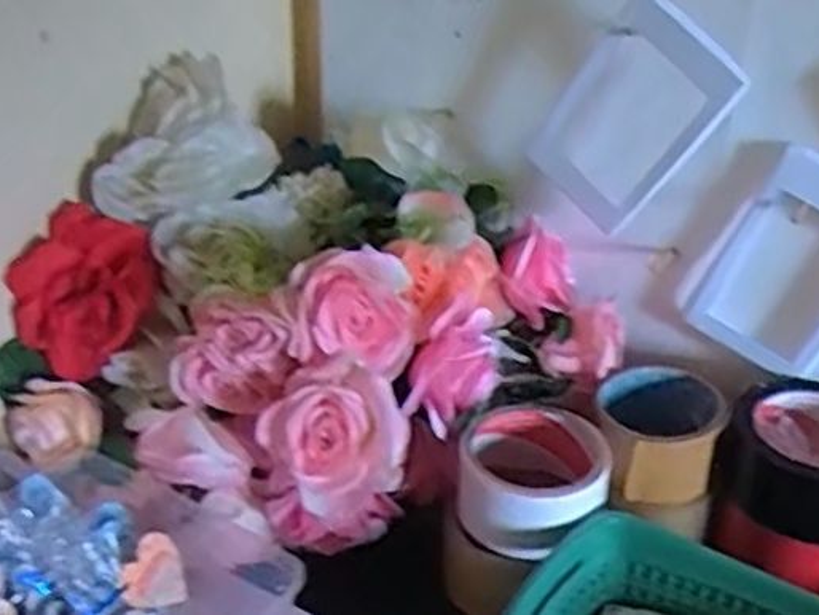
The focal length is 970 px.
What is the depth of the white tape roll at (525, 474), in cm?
59.5
